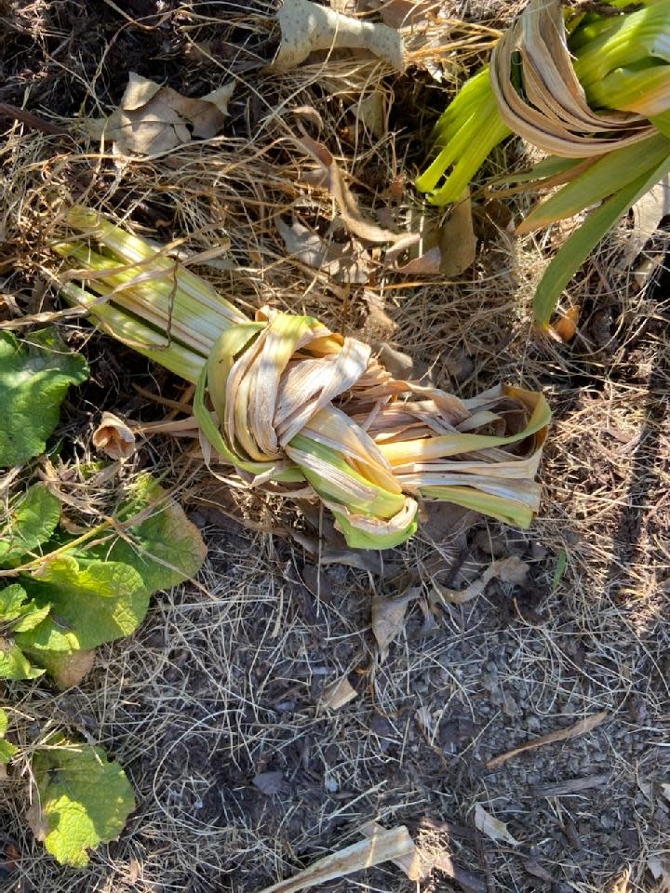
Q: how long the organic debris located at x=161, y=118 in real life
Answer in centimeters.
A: 5.6 cm
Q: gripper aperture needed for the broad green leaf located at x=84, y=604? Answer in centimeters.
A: 3.8 cm
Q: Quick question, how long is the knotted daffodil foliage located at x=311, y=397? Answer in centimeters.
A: 21.2 cm
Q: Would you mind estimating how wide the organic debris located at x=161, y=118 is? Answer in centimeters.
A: 2.8 cm
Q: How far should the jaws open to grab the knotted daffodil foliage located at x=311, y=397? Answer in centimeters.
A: 6.6 cm
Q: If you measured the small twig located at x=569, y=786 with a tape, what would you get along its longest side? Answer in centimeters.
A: 3.5 cm
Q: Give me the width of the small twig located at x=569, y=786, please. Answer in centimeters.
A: 0.6 cm
